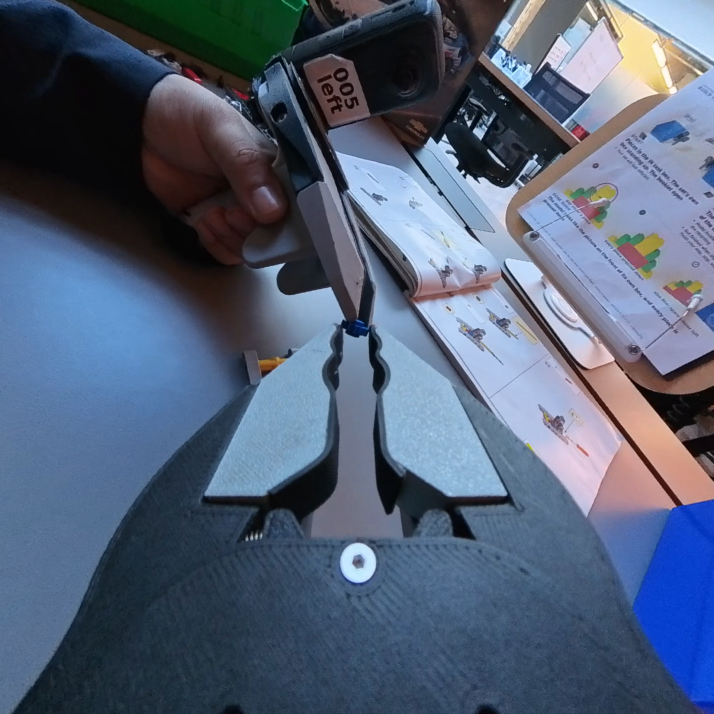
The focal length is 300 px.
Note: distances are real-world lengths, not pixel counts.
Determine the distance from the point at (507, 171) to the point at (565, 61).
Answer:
207.7 centimeters
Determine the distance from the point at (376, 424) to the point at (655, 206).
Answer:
50.8 centimeters
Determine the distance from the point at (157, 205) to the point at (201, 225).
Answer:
7.0 centimeters
